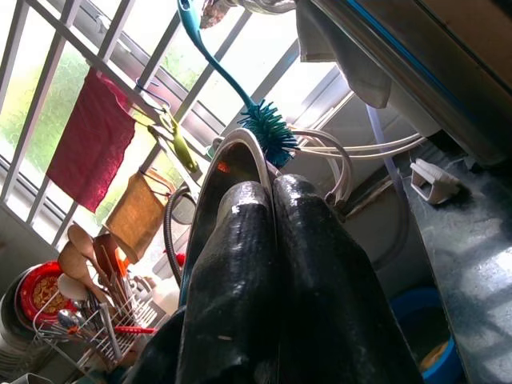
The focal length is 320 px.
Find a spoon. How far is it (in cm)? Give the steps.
Position in the image: (72, 262)
Opposite edges: (61, 250), (106, 303)
Size in the image = √((106 − 61)² + (303 − 250)²) = 70 px
Real size ≈ 15.9 cm
Depth = focal length × real size / size in the image = 320 × 15.9 / 70 = 72.7 cm
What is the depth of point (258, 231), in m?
0.065
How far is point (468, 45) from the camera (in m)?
0.222
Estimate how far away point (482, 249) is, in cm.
20.7
